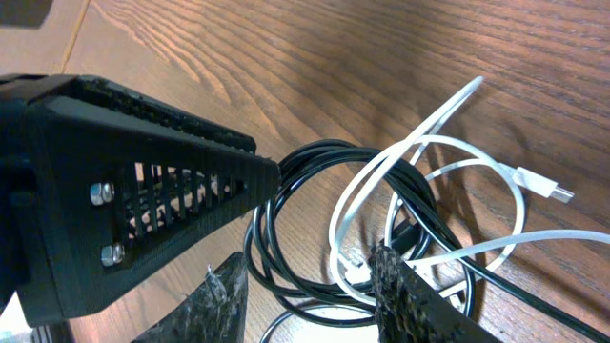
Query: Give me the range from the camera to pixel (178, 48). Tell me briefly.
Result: Pixel (178, 48) sits 36.1 centimeters from the camera.
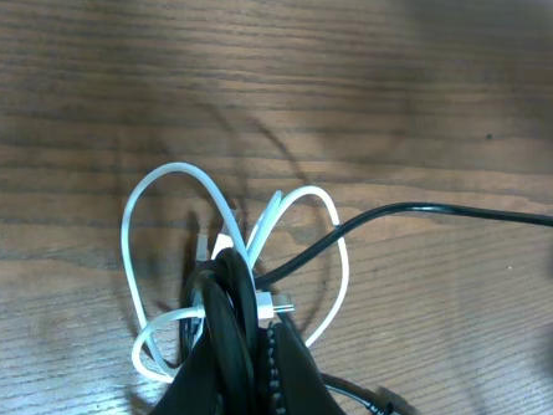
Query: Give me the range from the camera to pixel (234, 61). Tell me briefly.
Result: Pixel (234, 61) sits 20.3 centimeters from the camera.
